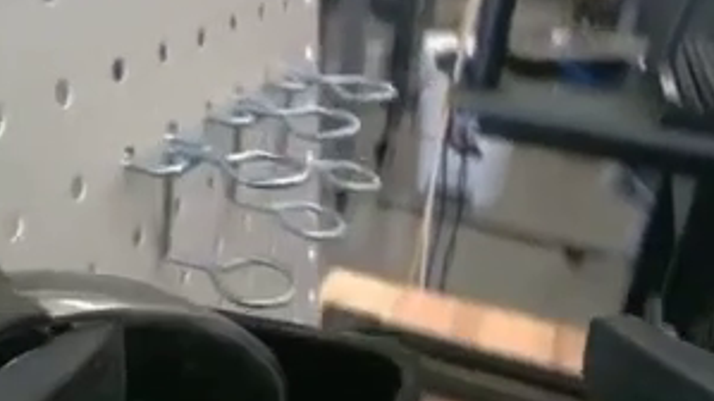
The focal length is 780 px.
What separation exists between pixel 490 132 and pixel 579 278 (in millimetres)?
1775

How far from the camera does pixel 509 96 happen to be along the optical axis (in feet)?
3.72

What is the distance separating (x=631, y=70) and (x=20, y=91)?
1193 millimetres

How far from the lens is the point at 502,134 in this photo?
1123 millimetres

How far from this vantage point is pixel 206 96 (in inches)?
9.87

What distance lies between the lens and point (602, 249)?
9.764 feet

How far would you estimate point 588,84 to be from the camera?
120.8 centimetres

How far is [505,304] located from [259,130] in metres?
2.35

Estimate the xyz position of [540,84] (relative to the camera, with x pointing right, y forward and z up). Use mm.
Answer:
(273, 1196, 174)

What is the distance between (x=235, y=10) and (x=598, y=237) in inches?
115.17

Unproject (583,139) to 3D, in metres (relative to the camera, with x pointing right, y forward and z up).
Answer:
(0.303, 1.075, 0.081)

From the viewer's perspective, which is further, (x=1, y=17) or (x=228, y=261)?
(x=228, y=261)

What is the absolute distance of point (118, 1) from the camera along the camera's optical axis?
19.6cm

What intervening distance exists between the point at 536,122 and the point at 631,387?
3.359 feet

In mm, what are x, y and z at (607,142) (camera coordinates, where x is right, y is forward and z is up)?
(331, 1062, 77)

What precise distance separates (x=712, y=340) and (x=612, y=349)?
0.60 metres

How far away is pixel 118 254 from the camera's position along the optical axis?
8.11 inches

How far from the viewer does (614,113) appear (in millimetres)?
1099

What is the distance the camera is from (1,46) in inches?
6.16
